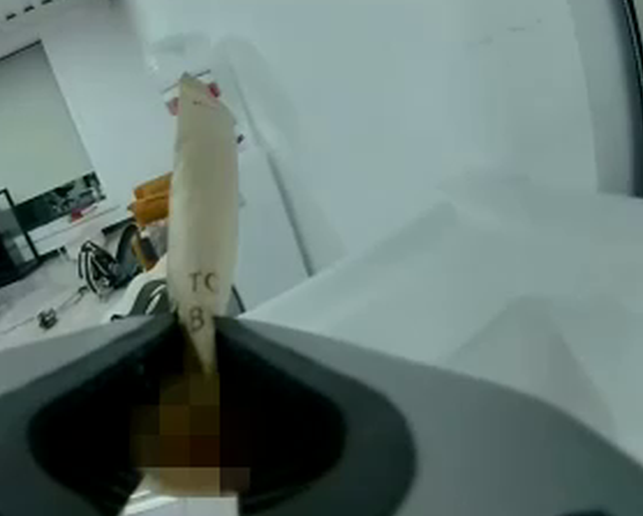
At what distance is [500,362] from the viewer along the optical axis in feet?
1.08

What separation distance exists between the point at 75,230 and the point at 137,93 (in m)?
1.72

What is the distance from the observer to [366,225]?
0.89m

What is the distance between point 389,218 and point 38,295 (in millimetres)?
3145

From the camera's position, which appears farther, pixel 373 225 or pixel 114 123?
pixel 114 123

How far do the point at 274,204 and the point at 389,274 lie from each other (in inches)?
32.41

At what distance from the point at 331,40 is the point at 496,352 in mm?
580

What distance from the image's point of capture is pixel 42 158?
2982 millimetres

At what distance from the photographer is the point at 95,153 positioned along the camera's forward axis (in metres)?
3.23

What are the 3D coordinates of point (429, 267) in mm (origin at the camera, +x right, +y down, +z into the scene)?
(133, 14, 461)

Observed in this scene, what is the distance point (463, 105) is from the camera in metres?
0.47

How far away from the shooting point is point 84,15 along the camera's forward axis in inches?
101.19

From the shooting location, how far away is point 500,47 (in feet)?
1.20

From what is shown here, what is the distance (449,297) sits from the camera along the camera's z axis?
41.0 centimetres

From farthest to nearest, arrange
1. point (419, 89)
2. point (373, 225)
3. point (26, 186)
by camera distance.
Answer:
point (26, 186) → point (373, 225) → point (419, 89)

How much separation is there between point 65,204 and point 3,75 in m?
1.71

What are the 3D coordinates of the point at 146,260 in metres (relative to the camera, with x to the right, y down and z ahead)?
(-0.876, 0.046, 1.670)

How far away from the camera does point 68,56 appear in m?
2.67

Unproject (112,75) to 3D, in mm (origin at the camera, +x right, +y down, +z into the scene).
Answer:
(-2235, -1939, 2974)

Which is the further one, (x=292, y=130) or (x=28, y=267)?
(x=28, y=267)

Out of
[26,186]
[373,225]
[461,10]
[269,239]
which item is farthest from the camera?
[26,186]

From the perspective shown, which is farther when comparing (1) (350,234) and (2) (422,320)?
(1) (350,234)

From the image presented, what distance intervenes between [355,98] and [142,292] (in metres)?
1.15
